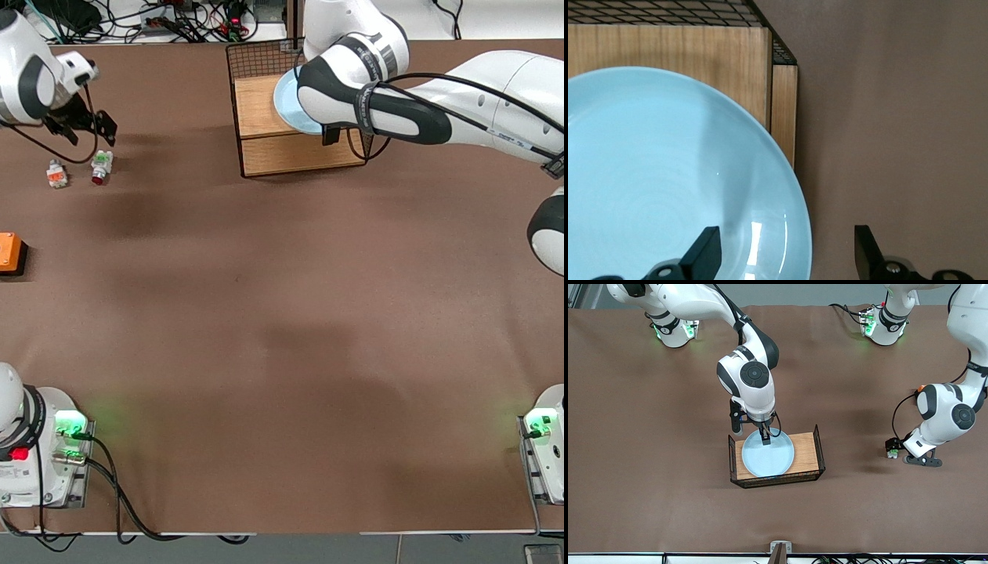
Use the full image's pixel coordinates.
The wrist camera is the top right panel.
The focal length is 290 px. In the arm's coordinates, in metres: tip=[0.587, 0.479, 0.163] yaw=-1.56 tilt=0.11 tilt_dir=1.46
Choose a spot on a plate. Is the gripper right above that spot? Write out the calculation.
Plate: at (663, 190)
Where the gripper would land: (787, 235)
Offset right in the image ≈ -0.070 m
Offset up in the image ≈ 0.027 m
Image right, in the arm's axes = (cos(yaw), sin(yaw)) = (cos(-1.56), sin(-1.56)) = (0.011, -1.000)
Image up, in the arm's axes = (-sin(yaw), cos(yaw)) = (1.000, 0.011)
Move = offset right × image right + offset up × image up = -0.070 × (0.011, -1.000) + 0.027 × (1.000, 0.011) = (0.026, 0.070) m
New position = tip + move = (0.587, 0.479) + (0.026, 0.070) = (0.613, 0.549) m
Length of the move = √(0.026² + 0.070²) = 0.075 m
Lined up (within 0.02 m)? 0.075 ≥ 0.02, so no
